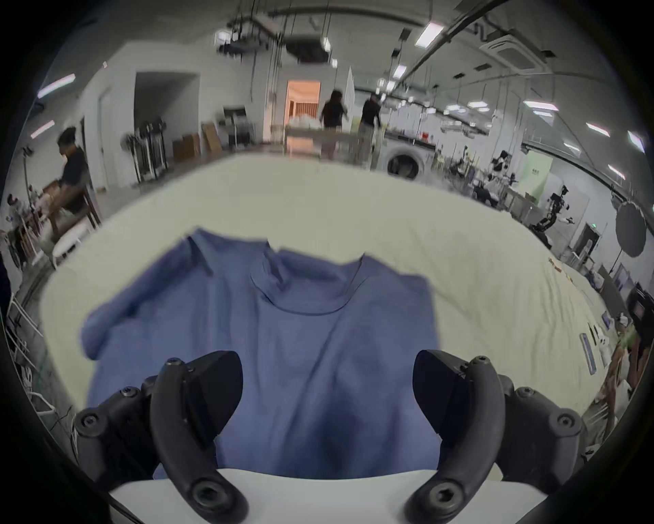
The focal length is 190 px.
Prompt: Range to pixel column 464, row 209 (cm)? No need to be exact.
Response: The depth is 72cm.

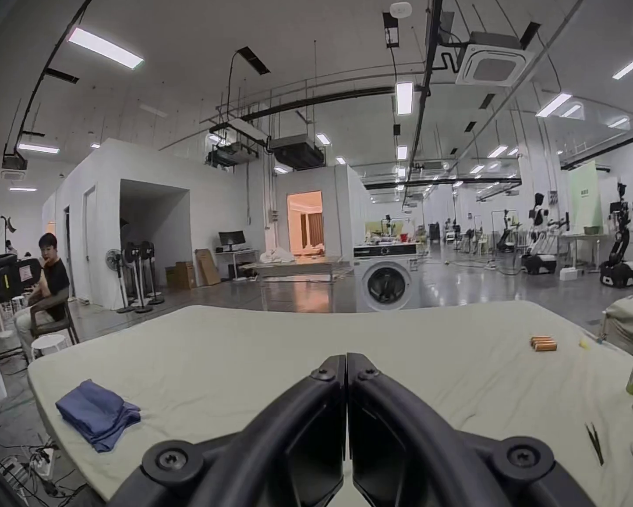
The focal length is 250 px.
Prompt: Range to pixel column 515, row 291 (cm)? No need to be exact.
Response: The depth is 280cm.

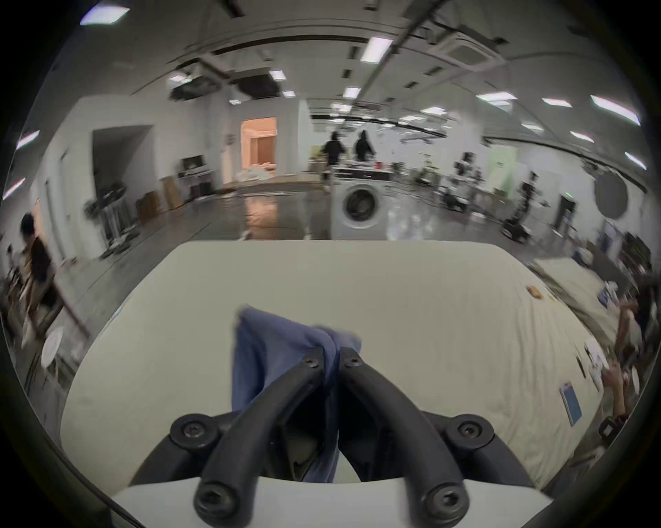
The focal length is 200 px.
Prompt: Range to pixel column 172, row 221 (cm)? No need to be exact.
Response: The depth is 311cm.

